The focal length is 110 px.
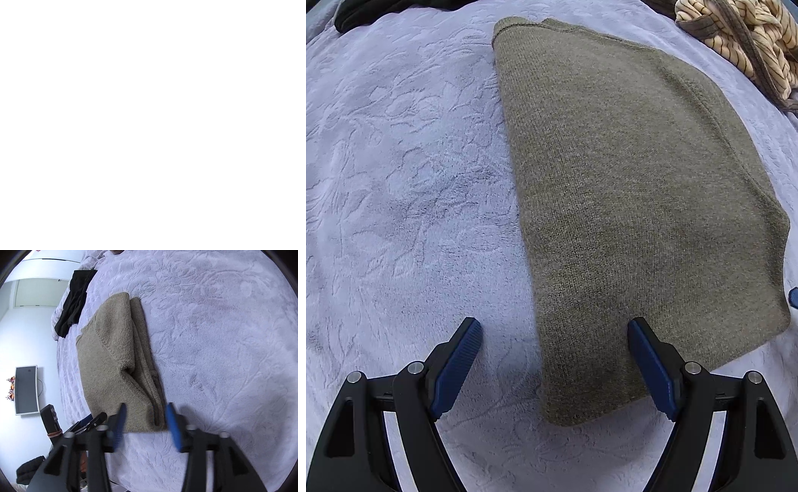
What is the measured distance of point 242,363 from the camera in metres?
0.086

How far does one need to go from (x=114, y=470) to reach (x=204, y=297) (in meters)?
0.451

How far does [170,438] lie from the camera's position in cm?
14.6

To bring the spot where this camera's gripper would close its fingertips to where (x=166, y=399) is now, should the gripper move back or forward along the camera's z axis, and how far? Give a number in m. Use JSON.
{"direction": "forward", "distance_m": 0.024}

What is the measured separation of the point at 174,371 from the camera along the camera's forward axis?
14.4 cm

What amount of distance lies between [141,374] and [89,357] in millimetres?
155

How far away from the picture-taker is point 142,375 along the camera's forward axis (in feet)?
0.498

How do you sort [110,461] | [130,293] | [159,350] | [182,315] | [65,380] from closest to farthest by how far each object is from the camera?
[182,315], [159,350], [130,293], [110,461], [65,380]

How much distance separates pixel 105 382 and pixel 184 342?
0.481 ft

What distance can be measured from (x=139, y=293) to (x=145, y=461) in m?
0.324

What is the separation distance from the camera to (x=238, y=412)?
0.088m

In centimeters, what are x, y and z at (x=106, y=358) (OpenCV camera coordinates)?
(-7.1, -3.2, 19.2)

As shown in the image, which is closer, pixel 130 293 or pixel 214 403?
pixel 214 403

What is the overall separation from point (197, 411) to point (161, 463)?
0.114 meters

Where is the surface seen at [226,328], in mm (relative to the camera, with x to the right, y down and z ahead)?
(87, -53, 95)

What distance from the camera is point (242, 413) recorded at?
3.33 inches

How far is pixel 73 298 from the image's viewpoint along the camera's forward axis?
43.0 cm

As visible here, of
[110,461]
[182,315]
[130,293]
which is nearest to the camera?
[182,315]

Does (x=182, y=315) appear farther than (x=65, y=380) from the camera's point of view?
No

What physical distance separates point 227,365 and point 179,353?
0.203ft

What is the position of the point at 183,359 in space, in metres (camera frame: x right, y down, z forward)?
(0.045, -0.021, 0.135)

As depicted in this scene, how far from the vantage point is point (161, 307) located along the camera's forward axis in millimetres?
152

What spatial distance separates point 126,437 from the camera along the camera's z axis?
203mm

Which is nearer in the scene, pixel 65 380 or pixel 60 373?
pixel 65 380

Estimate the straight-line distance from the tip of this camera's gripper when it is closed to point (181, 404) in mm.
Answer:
43

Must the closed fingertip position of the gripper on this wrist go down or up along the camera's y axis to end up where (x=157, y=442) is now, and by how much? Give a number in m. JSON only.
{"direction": "down", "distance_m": 0.068}

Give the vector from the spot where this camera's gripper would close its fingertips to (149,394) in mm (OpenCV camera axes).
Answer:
(2, -13, 14)
